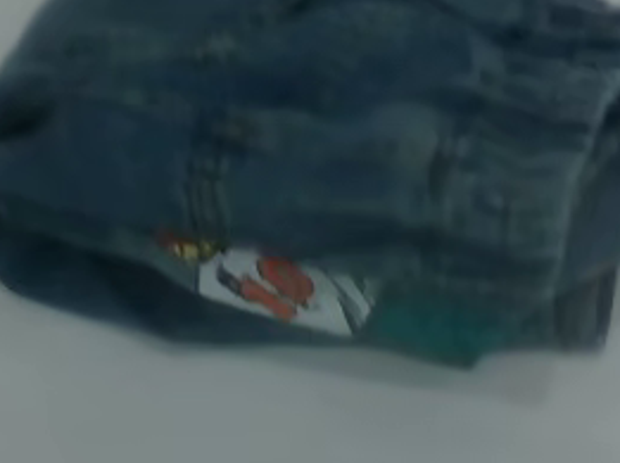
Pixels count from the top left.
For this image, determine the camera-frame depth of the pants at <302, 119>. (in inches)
19.3 inches
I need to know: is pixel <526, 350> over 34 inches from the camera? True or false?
False
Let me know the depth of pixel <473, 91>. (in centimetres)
49.8 centimetres
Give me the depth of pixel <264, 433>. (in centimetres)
50.2 centimetres
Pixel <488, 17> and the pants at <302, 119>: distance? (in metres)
0.094 metres
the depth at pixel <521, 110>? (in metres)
0.485 metres
